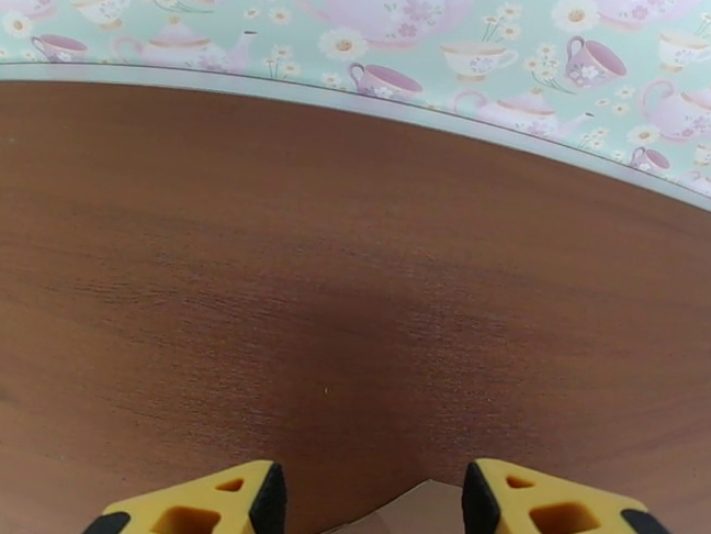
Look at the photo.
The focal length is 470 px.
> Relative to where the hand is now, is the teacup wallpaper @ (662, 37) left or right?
To bring the tool in line with the teacup wallpaper @ (662, 37), nudge it right.
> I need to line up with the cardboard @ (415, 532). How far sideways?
Relative to the jaws, the side-to-side position of the cardboard is 2.4 centimeters to the right.
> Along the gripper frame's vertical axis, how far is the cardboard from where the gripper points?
To line the gripper up with the cardboard in its own frame, it must move 21.8 centimeters down.
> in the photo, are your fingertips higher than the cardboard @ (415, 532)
Yes.
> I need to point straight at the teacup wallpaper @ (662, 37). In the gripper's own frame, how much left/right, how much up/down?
The alignment correction needed for the teacup wallpaper @ (662, 37) in the gripper's own frame is 23.5 centimeters to the right and 10.1 centimeters up.
